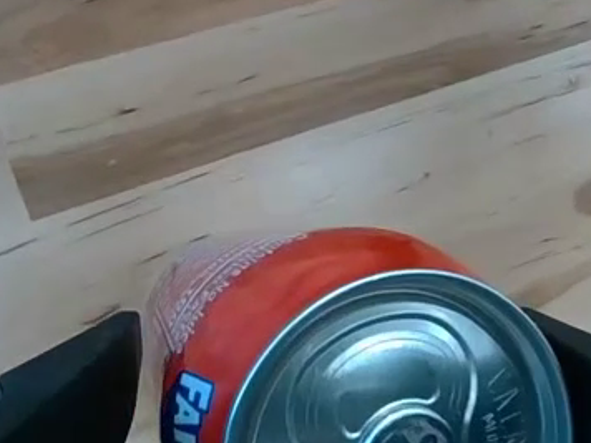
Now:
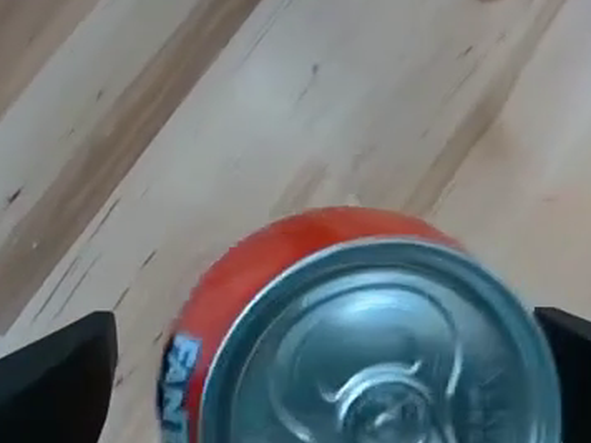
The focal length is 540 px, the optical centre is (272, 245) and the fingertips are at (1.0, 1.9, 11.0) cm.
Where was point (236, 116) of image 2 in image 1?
[343, 171]
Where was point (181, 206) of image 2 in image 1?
[255, 212]
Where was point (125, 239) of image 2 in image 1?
[191, 209]
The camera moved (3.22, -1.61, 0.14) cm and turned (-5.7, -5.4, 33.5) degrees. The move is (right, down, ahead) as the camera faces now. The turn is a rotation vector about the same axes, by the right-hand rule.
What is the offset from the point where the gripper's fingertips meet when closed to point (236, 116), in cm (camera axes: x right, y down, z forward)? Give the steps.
In image 1: (343, 171)
Lens distortion: small
Corrected for the turn = (343, 171) rotated by (5.7, 5.4, -33.5) degrees = (324, 74)
Shift in x = 324 - 236 = 88 px
Pixels from centre = 324 - 272 = 52 px
Depth = (focal length * move right - pixels from centre * move ahead) / shift = (540 * 3.22 - 52 * 0.14) / 88 = (1738.8 - 7.28) / 88 = 1731.52 / 88 = 19.7 cm
Right of the camera = (x - centre x) * depth / focal length = (236 - 272) * 19.7 / 540 = -1.3 cm
Down from the camera = (y - centre y) * depth / focal length = (116 - 245) * 19.7 / 540 = -4.7 cm
From the fingertips = (right, down, depth) - fingertips = (-1.3, -4.7, 19.7) - (1.0, 1.9, 11.0) = (-2.3, -6.6, 8.7) cm
Is that point where the fingertips would close? no
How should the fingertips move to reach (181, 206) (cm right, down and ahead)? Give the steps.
In image 1: (255, 212)
Lens distortion: small
Corrected for the turn = (255, 212) rotated by (5.7, 5.4, -33.5) degrees = (272, 161)
Shift in x = 272 - 181 = 91 px
Pixels from centre = 272 - 272 = 0 px
Depth = (focal length * move right - pixels from centre * move ahead) / shift = (540 * 3.22 - 0 * 0.14) / 91 = (1738.8 - 0) / 91 = 1738.8 / 91 = 19.1 cm
Right of the camera = (x - centre x) * depth / focal length = (181 - 272) * 19.1 / 540 = -3.2 cm
Down from the camera = (y - centre y) * depth / focal length = (206 - 245) * 19.1 / 540 = -1.4 cm
From the fingertips = (right, down, depth) - fingertips = (-3.2, -1.4, 19.1) - (1.0, 1.9, 11.0) = (-4.2, -3.3, 8.1) cm
Is that point where the fingertips would close? no
